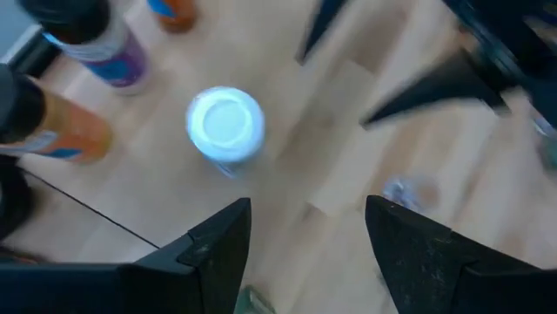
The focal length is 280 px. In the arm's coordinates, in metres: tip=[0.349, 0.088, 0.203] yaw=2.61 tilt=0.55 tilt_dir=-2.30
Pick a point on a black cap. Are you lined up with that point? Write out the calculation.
Black cap: at (22, 96)
Where the gripper would land: (267, 211)
Error right in the image ≈ -0.150 m
Error up in the image ≈ 0.062 m
Image right, in the arm's axes = (cos(yaw), sin(yaw)) = (cos(2.61), sin(2.61)) = (-0.862, 0.507)
Image up, in the arm's axes = (-sin(yaw), cos(yaw)) = (-0.507, -0.862)
Move = error right · image right + error up · image up = -0.150 · (-0.862, 0.507) + 0.062 · (-0.507, -0.862) = (0.098, -0.129) m
Goal = tip + move = (0.349, 0.088) + (0.098, -0.129) = (0.447, -0.041) m
Distance to move = √(0.098² + (-0.129)²) = 0.162 m
Lined up (within 0.02 m)? 0.162 ≥ 0.02, so no
